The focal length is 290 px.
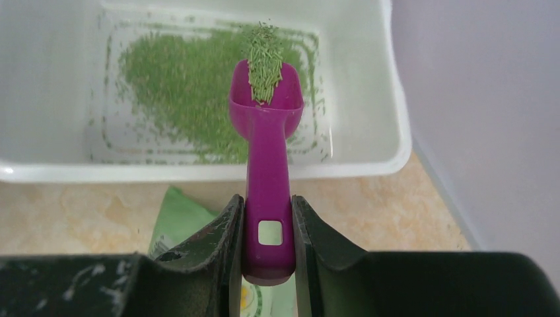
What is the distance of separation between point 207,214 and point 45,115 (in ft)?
0.69

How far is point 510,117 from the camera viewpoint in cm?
38.0

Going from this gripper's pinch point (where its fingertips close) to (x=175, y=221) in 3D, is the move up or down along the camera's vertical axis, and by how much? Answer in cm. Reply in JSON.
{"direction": "down", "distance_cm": 5.3}

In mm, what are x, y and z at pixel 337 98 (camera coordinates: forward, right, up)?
(472, 94, 103)

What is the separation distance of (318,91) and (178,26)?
242mm

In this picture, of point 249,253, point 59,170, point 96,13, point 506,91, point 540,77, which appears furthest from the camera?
point 96,13

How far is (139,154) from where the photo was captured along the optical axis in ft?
1.27

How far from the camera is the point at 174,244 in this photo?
12.88 inches

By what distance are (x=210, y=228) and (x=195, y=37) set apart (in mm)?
415

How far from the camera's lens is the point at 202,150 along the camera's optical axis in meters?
0.41

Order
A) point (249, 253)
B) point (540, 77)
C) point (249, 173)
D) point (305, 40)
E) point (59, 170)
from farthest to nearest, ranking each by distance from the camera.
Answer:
point (305, 40) → point (540, 77) → point (59, 170) → point (249, 173) → point (249, 253)

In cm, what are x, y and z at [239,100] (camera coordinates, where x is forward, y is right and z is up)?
(20.7, -3.0, 4.3)

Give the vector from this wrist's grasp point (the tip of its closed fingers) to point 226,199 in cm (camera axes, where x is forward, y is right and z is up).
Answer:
(25.8, -7.2, -3.4)

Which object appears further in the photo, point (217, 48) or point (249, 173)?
point (217, 48)

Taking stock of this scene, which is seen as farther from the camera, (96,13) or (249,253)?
(96,13)

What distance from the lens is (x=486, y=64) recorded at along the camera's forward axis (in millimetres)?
375

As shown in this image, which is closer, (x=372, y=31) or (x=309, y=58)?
(x=372, y=31)

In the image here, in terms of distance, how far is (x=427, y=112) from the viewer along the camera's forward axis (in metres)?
0.49

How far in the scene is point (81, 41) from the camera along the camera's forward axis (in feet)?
1.27

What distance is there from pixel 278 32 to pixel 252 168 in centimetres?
40.0

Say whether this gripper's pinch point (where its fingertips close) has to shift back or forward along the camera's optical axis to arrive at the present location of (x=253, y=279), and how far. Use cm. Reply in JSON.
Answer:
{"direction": "back", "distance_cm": 3.3}

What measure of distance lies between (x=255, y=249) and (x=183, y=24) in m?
0.43

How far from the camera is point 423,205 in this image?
0.49 m

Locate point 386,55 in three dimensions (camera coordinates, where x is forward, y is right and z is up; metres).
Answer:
(0.354, 0.132, 0.131)

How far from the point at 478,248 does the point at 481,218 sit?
59 millimetres

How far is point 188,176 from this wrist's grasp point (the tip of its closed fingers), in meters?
0.14

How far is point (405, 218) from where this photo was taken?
0.48 m
